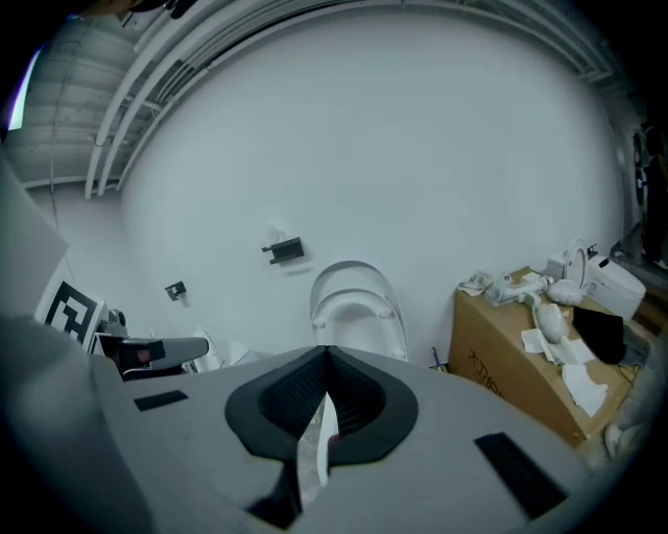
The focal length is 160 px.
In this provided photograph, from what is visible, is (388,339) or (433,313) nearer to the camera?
(388,339)

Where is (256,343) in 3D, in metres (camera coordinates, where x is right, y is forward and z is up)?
(-0.537, 1.023, -0.541)

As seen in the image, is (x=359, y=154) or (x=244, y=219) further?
(x=244, y=219)

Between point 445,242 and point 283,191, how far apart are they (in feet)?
2.606

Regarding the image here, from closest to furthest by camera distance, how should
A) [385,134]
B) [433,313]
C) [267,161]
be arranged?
[385,134], [267,161], [433,313]

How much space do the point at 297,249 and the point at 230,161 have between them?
62.9 cm

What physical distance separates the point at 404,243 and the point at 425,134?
20.07 inches

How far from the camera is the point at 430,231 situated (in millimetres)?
638

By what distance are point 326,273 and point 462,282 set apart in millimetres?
699

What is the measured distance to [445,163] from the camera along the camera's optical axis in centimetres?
53.3

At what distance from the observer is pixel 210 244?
2.768 ft

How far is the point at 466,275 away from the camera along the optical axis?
0.663 m

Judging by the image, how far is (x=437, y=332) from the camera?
77.7 cm

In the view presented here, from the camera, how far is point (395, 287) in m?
0.742

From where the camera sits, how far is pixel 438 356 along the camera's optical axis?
825mm

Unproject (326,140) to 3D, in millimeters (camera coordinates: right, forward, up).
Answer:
(-21, 589, 568)

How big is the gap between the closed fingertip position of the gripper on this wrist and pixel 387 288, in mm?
516

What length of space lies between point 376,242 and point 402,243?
12.0 centimetres

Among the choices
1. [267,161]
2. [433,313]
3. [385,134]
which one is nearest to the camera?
[385,134]

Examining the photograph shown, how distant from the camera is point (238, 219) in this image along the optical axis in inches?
30.14

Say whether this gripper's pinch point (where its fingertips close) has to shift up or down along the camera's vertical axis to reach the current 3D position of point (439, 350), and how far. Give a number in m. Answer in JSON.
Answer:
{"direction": "down", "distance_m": 0.461}

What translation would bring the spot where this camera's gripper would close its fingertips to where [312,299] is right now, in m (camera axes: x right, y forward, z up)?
(-0.066, 0.519, -0.072)

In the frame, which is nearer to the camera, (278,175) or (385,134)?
(385,134)

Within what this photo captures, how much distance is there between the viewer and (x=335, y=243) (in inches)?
28.62

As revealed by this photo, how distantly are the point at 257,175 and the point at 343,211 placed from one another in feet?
1.544

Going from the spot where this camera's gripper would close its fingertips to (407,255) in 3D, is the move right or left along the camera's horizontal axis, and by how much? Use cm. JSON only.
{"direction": "right", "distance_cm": 36.0}

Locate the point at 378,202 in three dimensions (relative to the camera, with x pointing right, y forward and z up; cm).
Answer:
(20.5, 64.2, 28.6)
